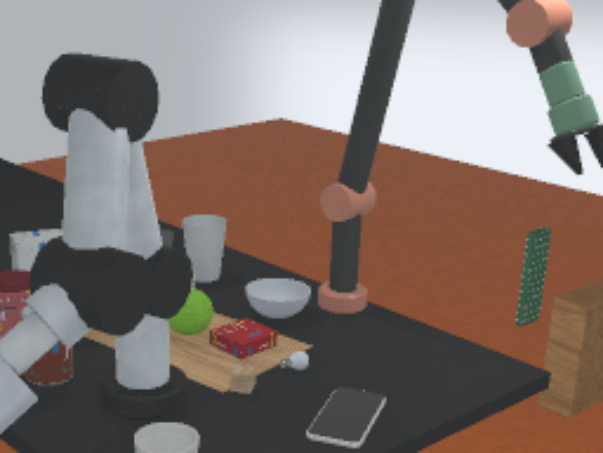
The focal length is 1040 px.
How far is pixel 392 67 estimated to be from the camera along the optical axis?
5.550 feet

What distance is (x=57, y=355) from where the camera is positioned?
4.932ft

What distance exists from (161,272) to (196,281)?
57.9 cm

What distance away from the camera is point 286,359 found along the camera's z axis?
159.5cm

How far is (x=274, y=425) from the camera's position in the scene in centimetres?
143.3

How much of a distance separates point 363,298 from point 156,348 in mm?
517

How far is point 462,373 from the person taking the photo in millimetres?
1623

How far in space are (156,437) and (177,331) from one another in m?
0.474

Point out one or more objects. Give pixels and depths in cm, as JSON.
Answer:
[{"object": "phone", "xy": [347, 418], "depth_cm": 144.6}, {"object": "box", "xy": [243, 338], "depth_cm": 164.8}]

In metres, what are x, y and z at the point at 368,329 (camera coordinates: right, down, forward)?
(0.114, 0.175, 1.776)

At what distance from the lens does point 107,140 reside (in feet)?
4.060

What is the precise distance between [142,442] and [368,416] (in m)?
0.372

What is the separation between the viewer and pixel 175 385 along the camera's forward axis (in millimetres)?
1459

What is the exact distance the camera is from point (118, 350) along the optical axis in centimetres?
144.1

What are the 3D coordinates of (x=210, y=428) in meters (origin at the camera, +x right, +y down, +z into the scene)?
(-0.125, 0.279, 1.417)
